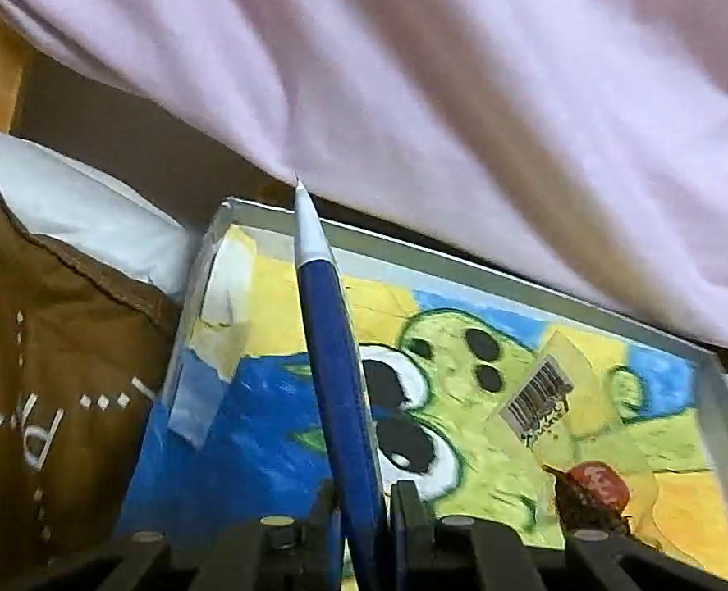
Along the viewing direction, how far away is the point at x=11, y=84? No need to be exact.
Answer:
From the viewpoint of this photo, the point at x=11, y=84 is 0.25 m away.
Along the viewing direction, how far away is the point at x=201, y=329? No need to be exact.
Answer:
From the viewpoint of this photo, the point at x=201, y=329 is 0.26 m away.
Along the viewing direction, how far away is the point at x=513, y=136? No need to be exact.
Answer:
From the viewpoint of this photo, the point at x=513, y=136 is 0.29 m away.
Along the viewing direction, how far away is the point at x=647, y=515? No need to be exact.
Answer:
From the viewpoint of this photo, the point at x=647, y=515 is 0.30 m away.
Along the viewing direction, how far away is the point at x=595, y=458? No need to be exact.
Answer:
From the viewpoint of this photo, the point at x=595, y=458 is 0.31 m away.
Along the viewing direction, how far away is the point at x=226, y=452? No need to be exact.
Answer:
From the viewpoint of this photo, the point at x=226, y=452 is 0.24 m away.
